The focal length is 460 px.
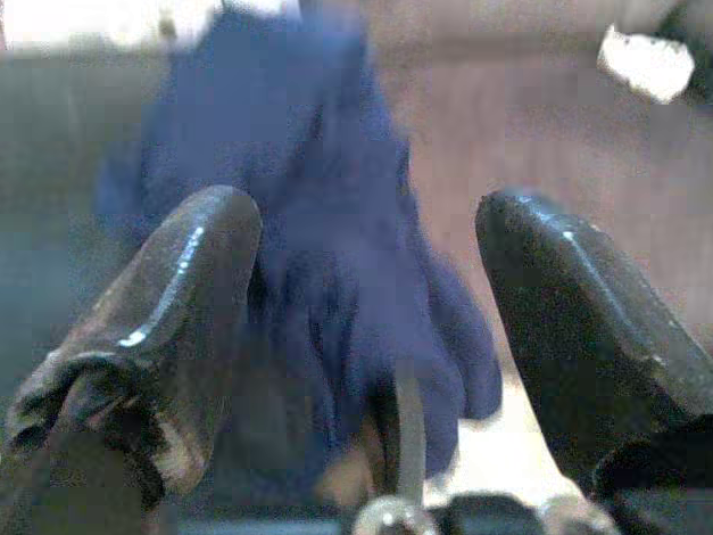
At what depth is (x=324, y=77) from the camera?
9.83 inches

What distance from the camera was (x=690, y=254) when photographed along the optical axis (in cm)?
60.1

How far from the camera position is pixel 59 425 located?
5.5cm

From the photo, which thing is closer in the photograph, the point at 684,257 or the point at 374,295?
the point at 374,295

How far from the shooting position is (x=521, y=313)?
8.0 centimetres

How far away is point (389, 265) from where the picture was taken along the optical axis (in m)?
0.26

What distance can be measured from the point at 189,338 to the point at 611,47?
95.8 cm

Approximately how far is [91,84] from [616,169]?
2.106ft

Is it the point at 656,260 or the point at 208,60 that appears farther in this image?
the point at 656,260

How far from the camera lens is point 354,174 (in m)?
0.28

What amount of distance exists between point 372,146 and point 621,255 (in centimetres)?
23.2

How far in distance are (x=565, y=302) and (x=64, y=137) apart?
388 mm

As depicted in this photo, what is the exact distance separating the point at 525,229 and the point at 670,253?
2.127ft

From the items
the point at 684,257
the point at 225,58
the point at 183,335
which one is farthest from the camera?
the point at 684,257

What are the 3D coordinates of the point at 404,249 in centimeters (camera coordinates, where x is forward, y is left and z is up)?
(28.1, -2.9, 1.1)

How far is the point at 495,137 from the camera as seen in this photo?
0.68 m

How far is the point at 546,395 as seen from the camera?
73 millimetres

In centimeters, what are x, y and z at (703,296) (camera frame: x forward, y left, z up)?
(63.1, -47.8, -4.0)

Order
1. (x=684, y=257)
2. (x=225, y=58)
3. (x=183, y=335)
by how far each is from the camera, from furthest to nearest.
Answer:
(x=684, y=257), (x=225, y=58), (x=183, y=335)

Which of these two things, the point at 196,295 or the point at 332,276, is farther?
the point at 332,276

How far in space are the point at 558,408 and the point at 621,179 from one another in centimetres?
67.6

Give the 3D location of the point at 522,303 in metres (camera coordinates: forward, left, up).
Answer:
(0.079, -0.028, -0.006)

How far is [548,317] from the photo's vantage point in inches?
2.81
